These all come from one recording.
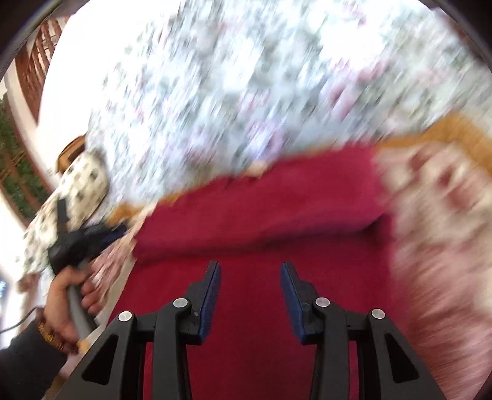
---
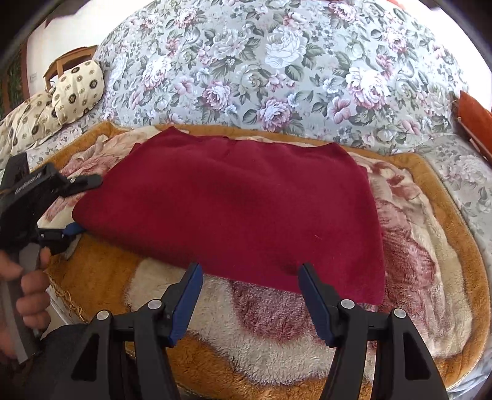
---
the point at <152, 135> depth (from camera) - 418 mm
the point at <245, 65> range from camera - 361 mm
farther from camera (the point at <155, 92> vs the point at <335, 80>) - The point at <155, 92>
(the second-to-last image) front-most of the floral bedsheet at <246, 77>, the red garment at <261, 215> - The red garment
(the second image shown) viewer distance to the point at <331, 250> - 147 mm
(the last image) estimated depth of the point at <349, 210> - 173 mm
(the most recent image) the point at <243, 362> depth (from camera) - 112 mm
